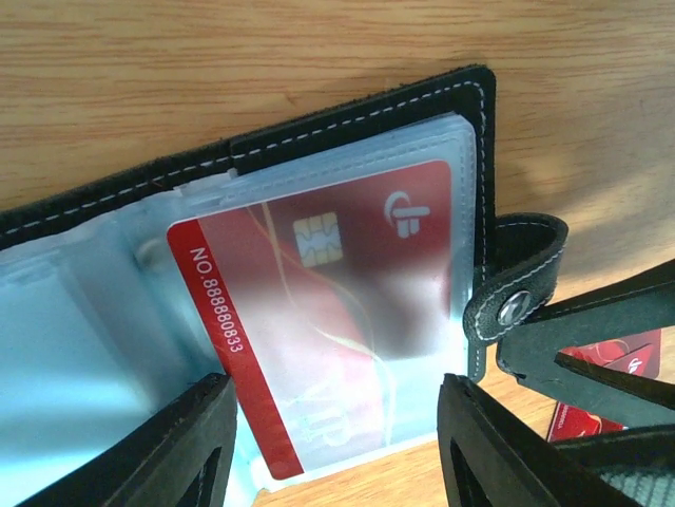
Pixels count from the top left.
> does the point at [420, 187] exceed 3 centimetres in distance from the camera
yes
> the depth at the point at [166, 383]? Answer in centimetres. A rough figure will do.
roughly 9 centimetres
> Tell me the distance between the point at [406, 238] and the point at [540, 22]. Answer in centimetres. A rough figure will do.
roughly 5 centimetres
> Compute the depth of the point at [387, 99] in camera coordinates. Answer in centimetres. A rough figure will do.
roughly 8 centimetres
